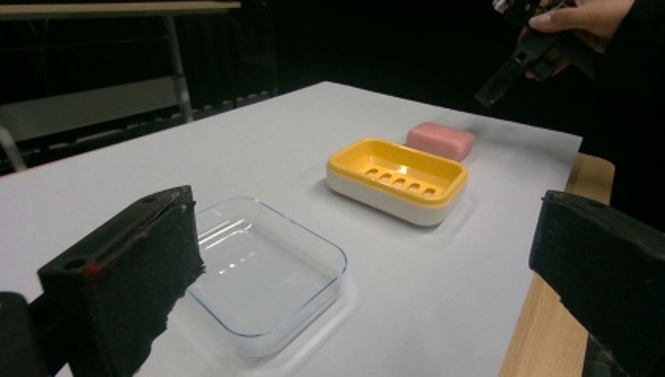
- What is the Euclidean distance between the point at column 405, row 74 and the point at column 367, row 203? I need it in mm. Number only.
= 714
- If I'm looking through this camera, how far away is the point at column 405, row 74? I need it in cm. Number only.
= 94.6
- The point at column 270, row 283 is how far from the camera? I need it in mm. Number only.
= 257
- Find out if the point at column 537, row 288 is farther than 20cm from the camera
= Yes.
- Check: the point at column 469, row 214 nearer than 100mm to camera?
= No.
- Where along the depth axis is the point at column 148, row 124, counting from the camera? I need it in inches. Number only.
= 84.5
